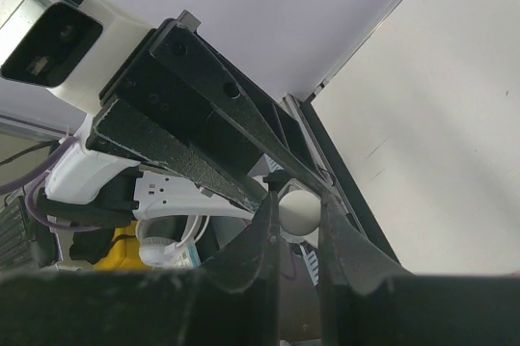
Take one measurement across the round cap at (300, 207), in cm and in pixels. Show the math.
True span ≈ 1.6 cm
Endpoints: (300, 190), (300, 236)
Span in pixels = 236 - 190 = 46 px
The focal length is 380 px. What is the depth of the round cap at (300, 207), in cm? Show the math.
Distance from the camera = focal length * true span / span in pixels = 380 * 1.6 / 46 = 13.2 cm
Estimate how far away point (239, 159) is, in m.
0.239
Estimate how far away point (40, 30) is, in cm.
15.6
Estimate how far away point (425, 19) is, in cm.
65.9
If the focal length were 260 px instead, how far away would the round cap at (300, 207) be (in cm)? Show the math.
Distance from the camera = focal length * true span / span in pixels = 260 * 1.6 / 46 = 9.0 cm
